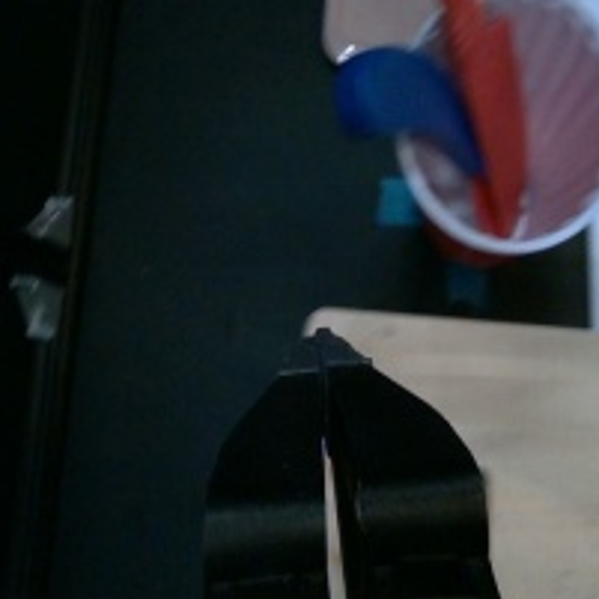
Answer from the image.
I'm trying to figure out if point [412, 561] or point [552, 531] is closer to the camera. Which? point [412, 561]
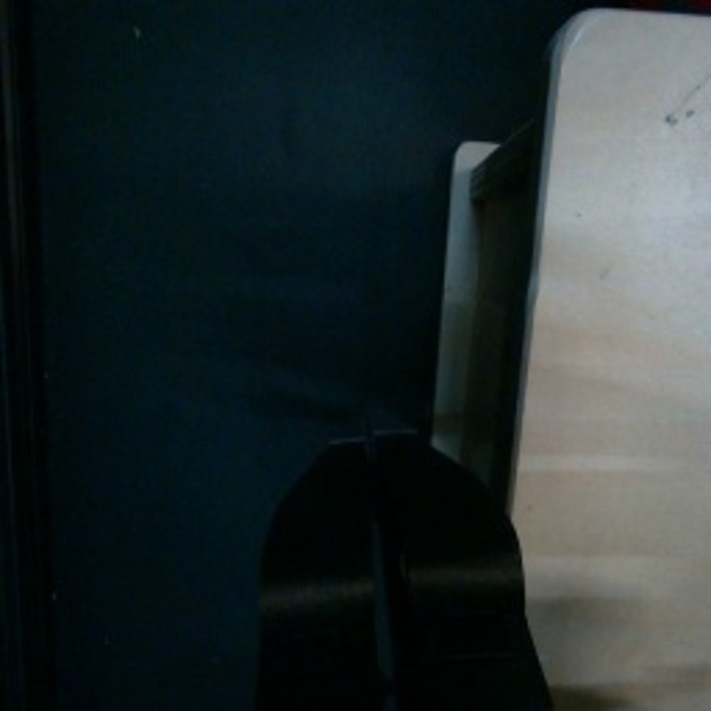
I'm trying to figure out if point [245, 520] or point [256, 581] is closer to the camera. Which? point [256, 581]
